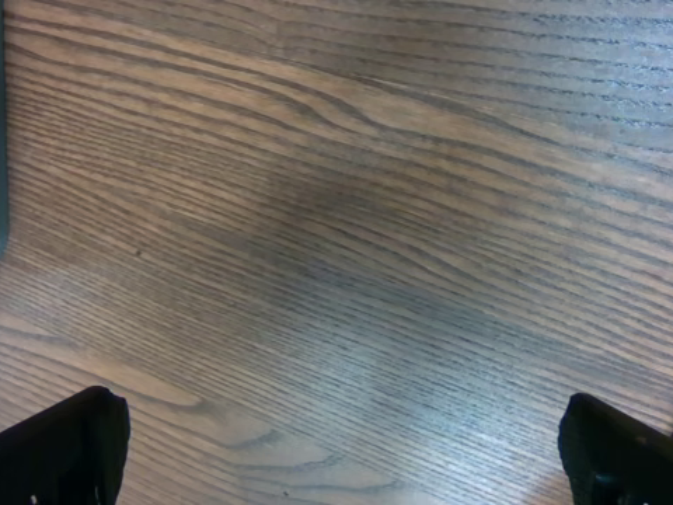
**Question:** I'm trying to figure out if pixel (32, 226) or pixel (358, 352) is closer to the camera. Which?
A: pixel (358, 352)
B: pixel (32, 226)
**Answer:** A

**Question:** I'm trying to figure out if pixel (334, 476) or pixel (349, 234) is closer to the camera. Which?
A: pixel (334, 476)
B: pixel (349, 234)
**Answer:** B

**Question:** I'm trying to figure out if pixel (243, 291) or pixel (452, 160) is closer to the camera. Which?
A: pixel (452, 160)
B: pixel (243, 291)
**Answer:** A

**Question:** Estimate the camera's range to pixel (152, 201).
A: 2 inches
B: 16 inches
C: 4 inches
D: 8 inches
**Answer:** D

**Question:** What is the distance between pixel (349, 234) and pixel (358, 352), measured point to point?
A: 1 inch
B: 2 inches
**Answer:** B

